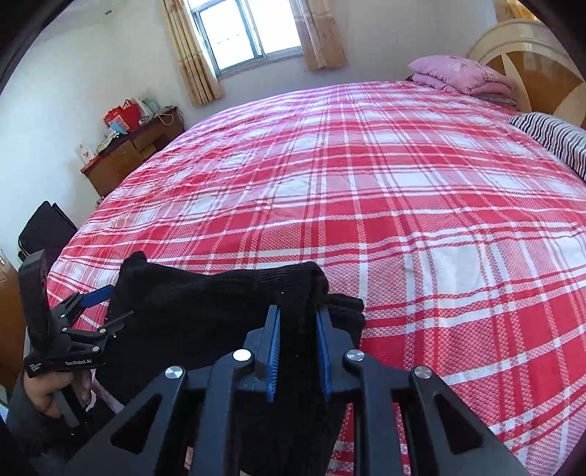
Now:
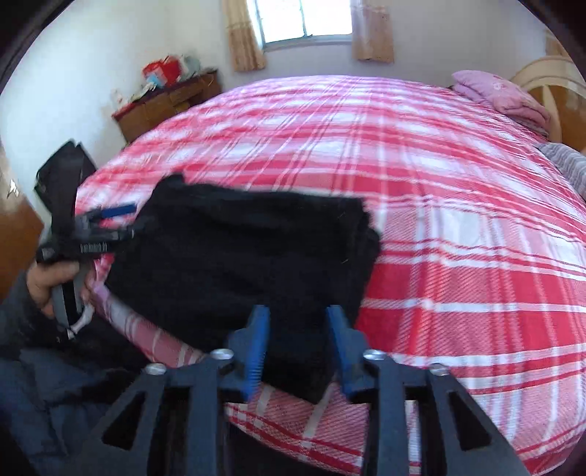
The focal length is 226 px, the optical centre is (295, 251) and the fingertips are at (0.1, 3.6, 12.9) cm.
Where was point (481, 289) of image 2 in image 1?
[486, 347]
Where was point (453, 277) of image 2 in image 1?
[454, 341]
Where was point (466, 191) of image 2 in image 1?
[455, 210]
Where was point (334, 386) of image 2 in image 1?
out of view
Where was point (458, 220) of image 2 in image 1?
[453, 261]
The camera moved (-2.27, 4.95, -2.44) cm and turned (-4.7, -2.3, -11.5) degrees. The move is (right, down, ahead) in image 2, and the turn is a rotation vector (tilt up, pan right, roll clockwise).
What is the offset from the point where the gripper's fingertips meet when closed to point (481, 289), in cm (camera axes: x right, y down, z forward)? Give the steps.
In image 1: (486, 347)
Lens distortion: too large to triangulate
Depth by eye ≈ 12.1 cm
Right of the camera ≈ 13.6 cm
Down from the camera ≈ 2.7 cm
Offset = (right, down, depth) - fingertips = (13.6, 2.7, 12.1) - (0.1, 3.6, 12.9) = (13.5, -0.9, -0.8) cm
If I closed now, would that point be between the fingertips? no
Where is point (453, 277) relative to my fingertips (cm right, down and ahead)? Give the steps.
In image 1: (454, 341)
Lens distortion: too large to triangulate
Depth by eye ≈ 13.6 cm
Right of the camera ≈ 11.7 cm
Down from the camera ≈ 1.9 cm
Offset = (right, down, depth) - fingertips = (11.7, 1.9, 13.6) - (0.1, 3.6, 12.9) = (11.6, -1.7, 0.7) cm
If I closed now, would that point be between the fingertips? no
